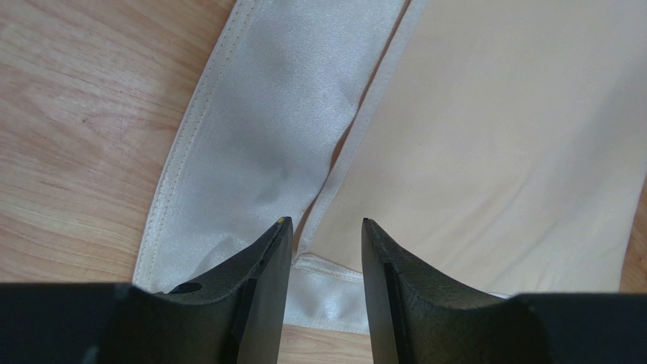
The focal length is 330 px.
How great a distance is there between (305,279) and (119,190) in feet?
0.352

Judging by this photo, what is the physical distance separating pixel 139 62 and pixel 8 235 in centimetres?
8.5

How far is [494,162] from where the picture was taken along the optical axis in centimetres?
21.7

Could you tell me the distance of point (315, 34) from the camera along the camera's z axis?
0.143m

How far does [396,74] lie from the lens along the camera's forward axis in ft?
0.542

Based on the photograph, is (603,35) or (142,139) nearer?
(142,139)

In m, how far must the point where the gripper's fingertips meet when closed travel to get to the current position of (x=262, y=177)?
0.039

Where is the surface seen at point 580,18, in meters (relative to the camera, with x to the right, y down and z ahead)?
(0.153, -0.101, 0.197)

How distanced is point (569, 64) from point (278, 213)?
0.206m

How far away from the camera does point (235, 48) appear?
0.438 ft

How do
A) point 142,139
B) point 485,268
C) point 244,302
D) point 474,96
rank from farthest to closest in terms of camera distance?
1. point 485,268
2. point 474,96
3. point 142,139
4. point 244,302

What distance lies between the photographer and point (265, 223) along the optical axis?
0.554 feet

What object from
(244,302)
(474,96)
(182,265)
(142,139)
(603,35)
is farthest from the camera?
(603,35)

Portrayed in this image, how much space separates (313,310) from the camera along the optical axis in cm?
20.4

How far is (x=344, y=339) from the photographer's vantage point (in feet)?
0.744

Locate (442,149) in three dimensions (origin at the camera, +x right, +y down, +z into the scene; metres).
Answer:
(0.068, -0.021, 0.195)

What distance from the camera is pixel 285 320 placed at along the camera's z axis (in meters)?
0.199

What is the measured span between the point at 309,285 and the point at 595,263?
0.314 metres

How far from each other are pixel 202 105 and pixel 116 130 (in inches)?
1.36

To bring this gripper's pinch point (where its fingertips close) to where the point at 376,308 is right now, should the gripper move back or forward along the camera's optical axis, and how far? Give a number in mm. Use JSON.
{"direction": "back", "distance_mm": 49}

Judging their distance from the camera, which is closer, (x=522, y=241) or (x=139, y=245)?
(x=139, y=245)

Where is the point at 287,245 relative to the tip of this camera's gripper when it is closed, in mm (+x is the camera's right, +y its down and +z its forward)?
(-15, 4, -22)

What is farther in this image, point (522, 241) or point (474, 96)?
point (522, 241)

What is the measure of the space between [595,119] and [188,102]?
0.278m

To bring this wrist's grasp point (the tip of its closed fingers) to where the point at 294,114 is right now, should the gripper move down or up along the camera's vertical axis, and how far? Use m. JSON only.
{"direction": "up", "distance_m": 0.052}

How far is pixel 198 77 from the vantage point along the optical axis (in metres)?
0.132

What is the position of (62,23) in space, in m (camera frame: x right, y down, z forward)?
(-0.090, -0.055, 0.111)
